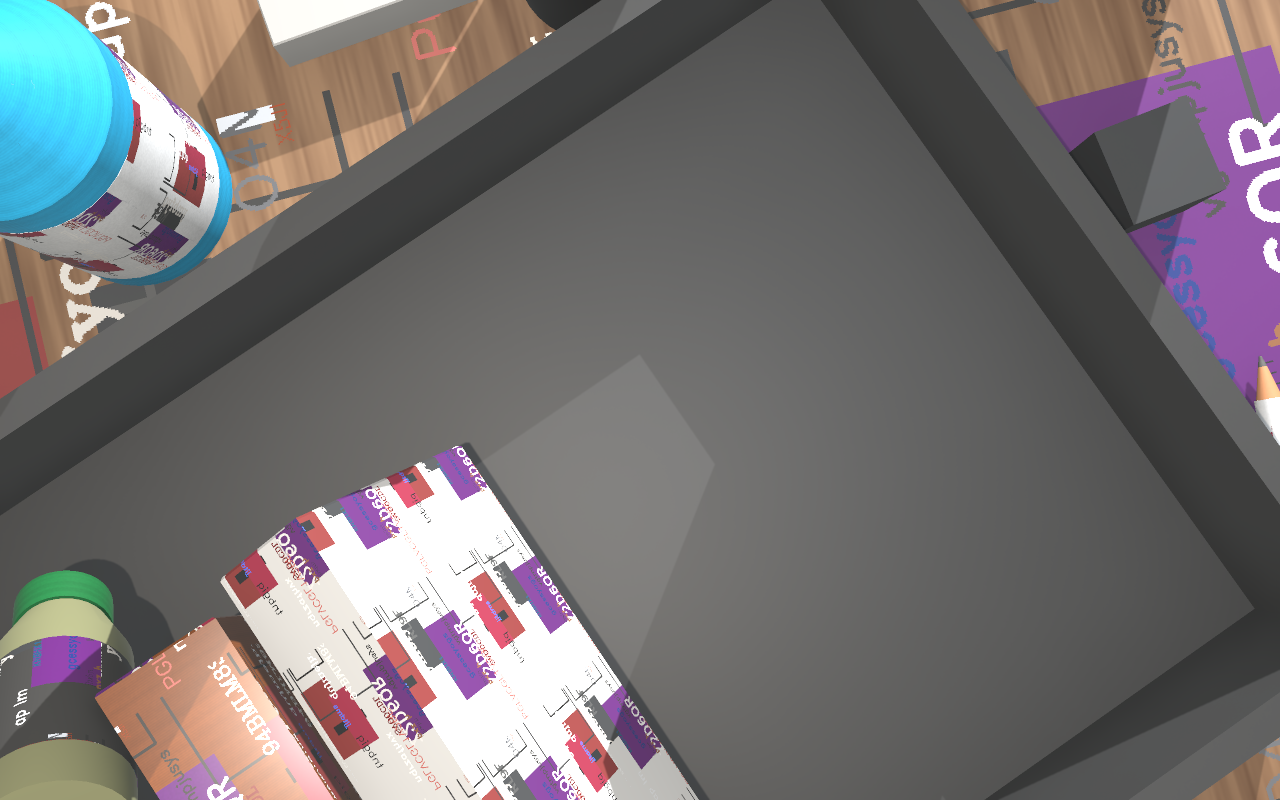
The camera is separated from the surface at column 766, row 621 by eighteen inches.
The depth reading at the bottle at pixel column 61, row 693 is fourteen inches.
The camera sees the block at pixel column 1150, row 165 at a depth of seventeen inches.
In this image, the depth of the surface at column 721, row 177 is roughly eighteen inches.
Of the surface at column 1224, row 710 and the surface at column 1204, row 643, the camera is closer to the surface at column 1224, row 710.
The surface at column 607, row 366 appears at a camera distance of eighteen inches.
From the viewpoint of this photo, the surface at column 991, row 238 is eighteen inches away.
